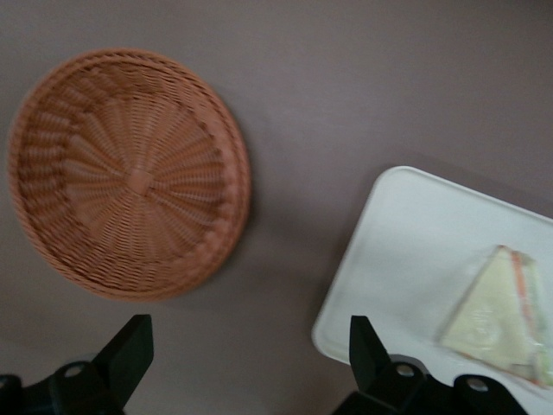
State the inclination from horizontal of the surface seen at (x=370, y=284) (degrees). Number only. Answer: 1
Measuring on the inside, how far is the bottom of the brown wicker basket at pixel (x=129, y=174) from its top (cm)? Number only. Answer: 4.5
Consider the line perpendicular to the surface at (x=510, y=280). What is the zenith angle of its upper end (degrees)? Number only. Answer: 1
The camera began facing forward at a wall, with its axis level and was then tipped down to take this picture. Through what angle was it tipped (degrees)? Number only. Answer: 79
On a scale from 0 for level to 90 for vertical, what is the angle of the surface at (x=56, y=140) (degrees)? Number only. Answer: 52
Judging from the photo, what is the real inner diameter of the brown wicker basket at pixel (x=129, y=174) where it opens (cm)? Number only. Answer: 27.5
